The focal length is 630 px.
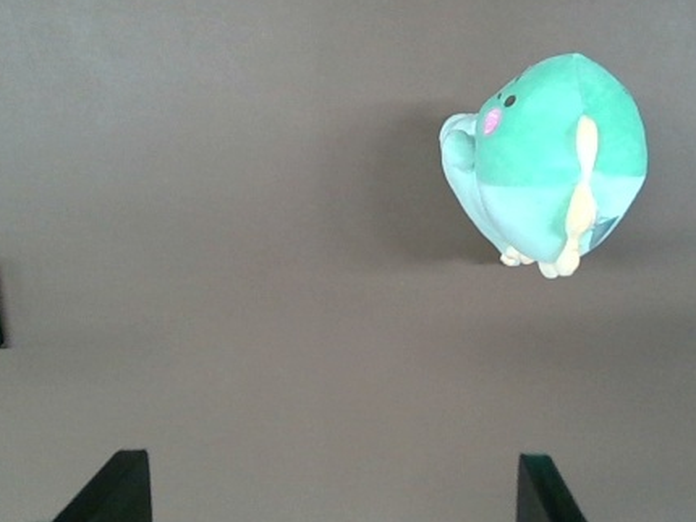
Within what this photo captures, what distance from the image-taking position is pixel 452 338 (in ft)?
1.82

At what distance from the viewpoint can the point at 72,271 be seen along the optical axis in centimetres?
56.0

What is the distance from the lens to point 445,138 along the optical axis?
474 millimetres

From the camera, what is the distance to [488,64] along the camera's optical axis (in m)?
0.50

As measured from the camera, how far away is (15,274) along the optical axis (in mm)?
563

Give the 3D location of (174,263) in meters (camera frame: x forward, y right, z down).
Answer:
(0.554, -0.151, 0.002)

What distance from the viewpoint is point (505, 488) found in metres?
0.59

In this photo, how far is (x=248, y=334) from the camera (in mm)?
564

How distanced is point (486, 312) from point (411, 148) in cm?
15.7

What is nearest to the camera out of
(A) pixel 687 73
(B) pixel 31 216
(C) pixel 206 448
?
(A) pixel 687 73

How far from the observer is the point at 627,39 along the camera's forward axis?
0.49 meters

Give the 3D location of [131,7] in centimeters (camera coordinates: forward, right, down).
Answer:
(50.7, -17.4, -20.5)

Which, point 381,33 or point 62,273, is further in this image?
point 62,273

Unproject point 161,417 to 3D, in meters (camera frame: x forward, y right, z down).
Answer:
(0.587, -0.170, 0.143)

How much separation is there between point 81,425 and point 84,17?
1.180 feet

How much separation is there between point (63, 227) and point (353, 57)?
288 millimetres

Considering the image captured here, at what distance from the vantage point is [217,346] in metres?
0.57

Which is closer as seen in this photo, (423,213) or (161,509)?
(423,213)

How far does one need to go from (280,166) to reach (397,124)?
0.10 meters

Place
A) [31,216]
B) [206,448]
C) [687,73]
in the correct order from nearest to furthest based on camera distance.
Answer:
[687,73] < [31,216] < [206,448]

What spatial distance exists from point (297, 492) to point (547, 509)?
51.2 centimetres

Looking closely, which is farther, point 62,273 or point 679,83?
point 62,273

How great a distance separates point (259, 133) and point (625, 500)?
0.48 m
